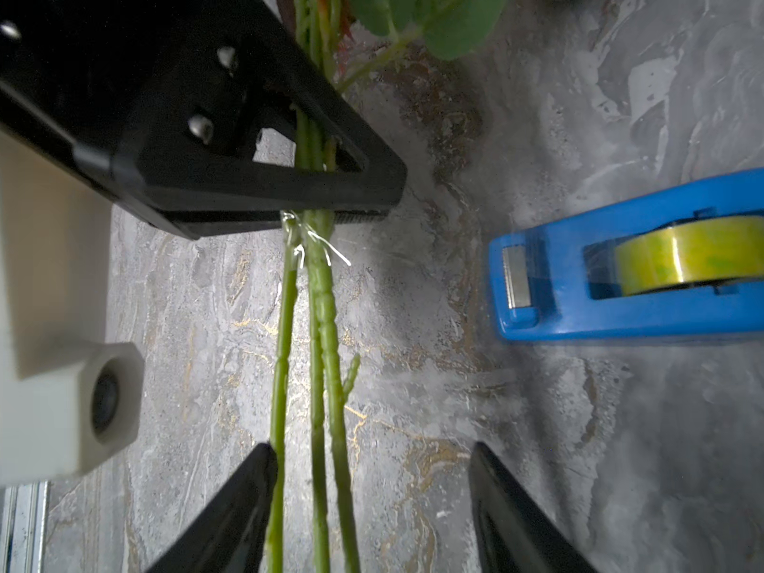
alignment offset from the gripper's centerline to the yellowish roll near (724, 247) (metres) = 0.113 to the right, 0.051 up
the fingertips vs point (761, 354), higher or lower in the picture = lower
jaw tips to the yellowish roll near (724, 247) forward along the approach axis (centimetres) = 3.5
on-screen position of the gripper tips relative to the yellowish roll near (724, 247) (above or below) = below
